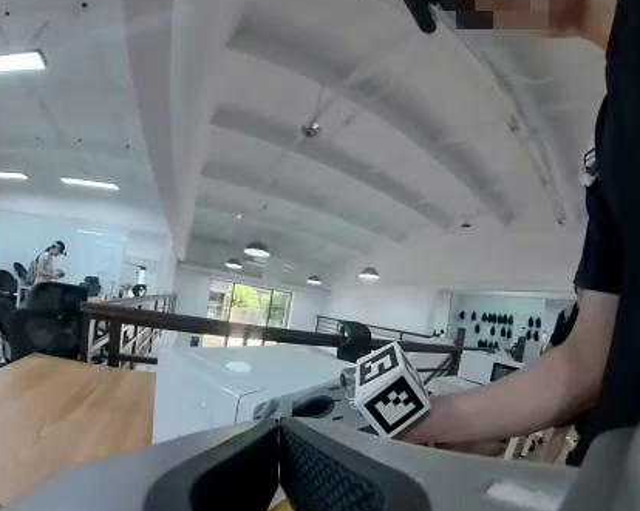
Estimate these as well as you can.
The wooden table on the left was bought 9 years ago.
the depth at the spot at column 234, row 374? Approximately 0.35 m.
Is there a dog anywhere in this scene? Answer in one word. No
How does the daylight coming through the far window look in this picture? Very bright, somewhat overexposed
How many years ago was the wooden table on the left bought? The wooden table was bought 9 years ago.
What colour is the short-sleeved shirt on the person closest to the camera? Black or very dark
